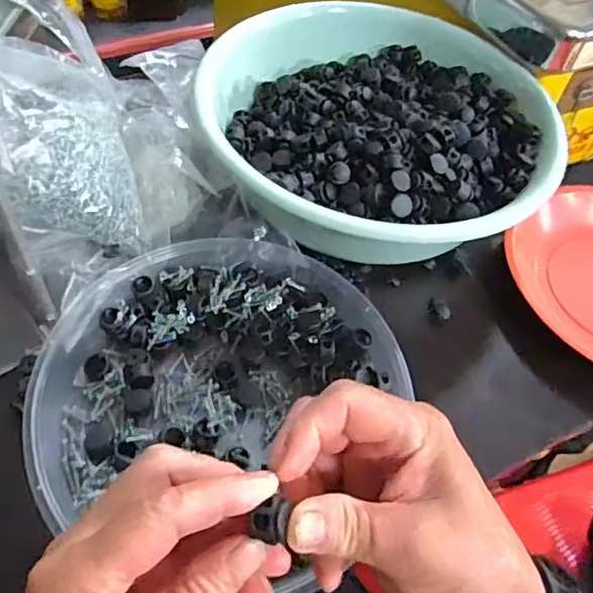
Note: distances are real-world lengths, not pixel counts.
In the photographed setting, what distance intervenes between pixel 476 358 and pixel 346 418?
0.235 m

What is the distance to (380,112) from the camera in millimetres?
470

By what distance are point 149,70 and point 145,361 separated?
9.79 inches

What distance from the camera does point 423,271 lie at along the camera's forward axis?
47.2cm

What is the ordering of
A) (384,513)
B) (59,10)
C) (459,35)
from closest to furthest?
(384,513) → (59,10) → (459,35)

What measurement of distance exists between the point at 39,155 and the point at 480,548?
1.112ft

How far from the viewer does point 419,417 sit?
0.837 ft

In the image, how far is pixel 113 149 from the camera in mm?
424

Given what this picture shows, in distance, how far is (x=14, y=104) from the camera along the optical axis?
1.171 feet

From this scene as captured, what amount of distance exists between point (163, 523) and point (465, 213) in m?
0.306

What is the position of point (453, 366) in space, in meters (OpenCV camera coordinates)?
(0.120, 0.050, 0.461)

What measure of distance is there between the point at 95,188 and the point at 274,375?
183mm

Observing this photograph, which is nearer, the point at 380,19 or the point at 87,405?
the point at 87,405

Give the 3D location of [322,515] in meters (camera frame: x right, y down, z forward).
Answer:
(0.009, 0.080, 0.233)

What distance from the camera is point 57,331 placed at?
0.384 meters

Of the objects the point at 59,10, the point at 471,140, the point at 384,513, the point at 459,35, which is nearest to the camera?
the point at 384,513

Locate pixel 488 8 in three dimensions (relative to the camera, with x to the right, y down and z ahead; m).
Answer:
(0.188, -0.285, 0.538)

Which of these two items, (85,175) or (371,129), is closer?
(85,175)

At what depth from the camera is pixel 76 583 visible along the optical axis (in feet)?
0.647

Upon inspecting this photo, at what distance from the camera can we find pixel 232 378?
414 millimetres

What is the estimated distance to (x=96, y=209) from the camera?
1.340 ft

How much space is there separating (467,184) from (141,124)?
0.291 m

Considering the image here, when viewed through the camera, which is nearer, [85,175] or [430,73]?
[85,175]
